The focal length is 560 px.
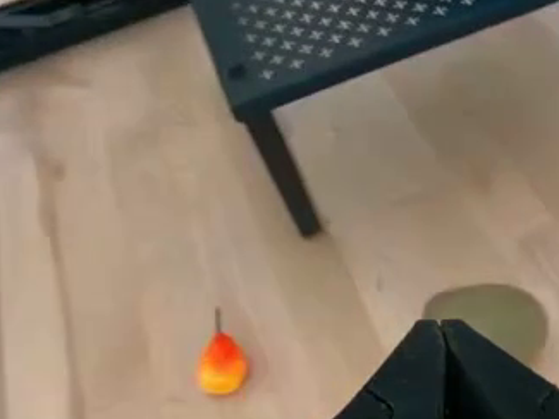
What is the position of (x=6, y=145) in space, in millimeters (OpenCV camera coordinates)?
(-228, -53, 526)

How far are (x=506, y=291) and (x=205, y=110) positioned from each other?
0.986ft

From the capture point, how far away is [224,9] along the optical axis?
32.8 centimetres

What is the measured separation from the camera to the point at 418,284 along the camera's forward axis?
349mm

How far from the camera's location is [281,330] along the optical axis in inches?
14.10

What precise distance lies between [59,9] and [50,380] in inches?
15.07

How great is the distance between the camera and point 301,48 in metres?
0.295

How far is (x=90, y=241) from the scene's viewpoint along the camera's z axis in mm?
442

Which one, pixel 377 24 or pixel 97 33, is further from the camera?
pixel 97 33

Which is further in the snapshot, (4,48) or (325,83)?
(4,48)

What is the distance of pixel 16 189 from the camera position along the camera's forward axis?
492 mm

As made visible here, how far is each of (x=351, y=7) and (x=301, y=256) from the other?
6.48 inches

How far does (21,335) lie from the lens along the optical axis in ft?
1.346

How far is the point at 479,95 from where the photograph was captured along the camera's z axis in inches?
16.69

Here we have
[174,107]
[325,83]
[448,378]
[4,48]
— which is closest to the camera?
[448,378]

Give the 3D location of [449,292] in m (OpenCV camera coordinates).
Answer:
(0.095, 0.047, 0.298)

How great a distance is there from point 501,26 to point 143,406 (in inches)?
15.90

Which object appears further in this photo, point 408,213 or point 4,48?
point 4,48

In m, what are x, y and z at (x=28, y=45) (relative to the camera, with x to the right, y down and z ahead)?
(-0.227, -0.151, 0.574)

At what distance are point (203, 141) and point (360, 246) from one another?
0.551 feet

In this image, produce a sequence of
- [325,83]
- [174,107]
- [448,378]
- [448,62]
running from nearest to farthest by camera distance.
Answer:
[448,378] < [325,83] < [448,62] < [174,107]

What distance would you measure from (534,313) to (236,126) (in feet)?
0.931

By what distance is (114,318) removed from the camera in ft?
1.305
